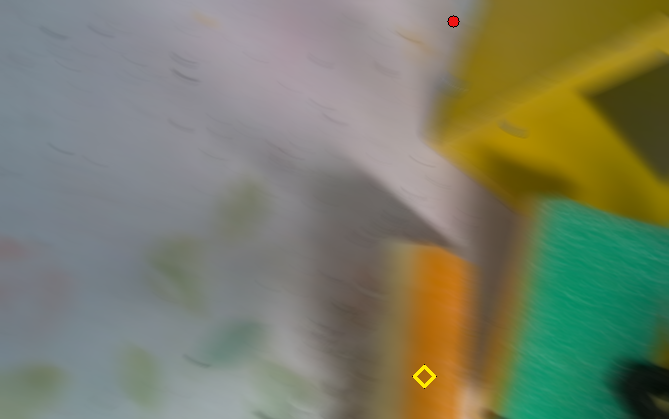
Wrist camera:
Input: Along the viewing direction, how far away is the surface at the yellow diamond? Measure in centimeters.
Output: 13.4 centimeters
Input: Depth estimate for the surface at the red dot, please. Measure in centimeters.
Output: 21.4 centimeters
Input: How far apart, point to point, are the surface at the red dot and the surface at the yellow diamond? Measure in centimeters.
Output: 19.5 centimeters
